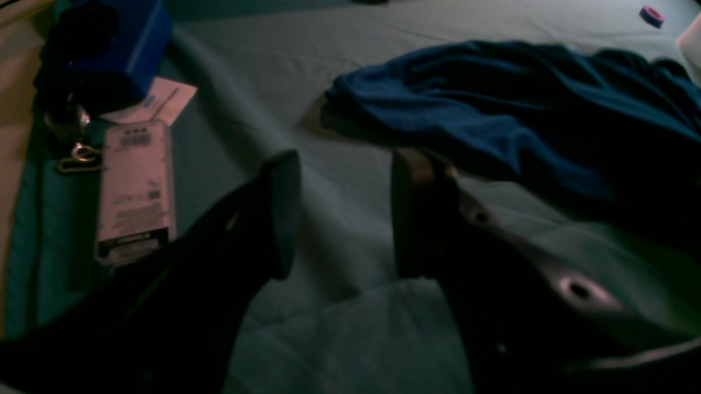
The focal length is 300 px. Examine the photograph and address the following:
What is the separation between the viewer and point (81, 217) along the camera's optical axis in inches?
9.23

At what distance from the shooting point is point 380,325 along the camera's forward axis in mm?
213

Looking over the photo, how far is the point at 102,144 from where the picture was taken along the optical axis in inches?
10.54

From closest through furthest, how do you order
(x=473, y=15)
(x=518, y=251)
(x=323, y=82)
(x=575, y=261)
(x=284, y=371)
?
1. (x=518, y=251)
2. (x=284, y=371)
3. (x=575, y=261)
4. (x=323, y=82)
5. (x=473, y=15)

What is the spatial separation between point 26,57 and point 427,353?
0.502m

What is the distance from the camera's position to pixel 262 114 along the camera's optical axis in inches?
12.08

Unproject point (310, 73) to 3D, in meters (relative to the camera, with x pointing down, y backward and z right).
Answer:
(-0.150, -0.350, -0.054)

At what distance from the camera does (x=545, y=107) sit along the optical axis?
1.070 feet

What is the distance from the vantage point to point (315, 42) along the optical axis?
0.382m

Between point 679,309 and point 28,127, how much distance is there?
23.58 inches

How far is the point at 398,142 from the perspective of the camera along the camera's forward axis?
12.09 inches

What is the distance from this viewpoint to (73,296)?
0.205 m

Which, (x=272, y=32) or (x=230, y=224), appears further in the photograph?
(x=272, y=32)

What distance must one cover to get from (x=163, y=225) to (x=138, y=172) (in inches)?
2.26

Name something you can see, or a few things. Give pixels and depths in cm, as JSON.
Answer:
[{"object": "t-shirt", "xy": [493, 98], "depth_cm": 33.4}]

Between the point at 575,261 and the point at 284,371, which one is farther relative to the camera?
the point at 575,261

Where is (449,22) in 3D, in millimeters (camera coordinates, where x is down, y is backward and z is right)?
(-268, -445, 140)

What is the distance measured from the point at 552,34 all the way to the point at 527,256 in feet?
1.807
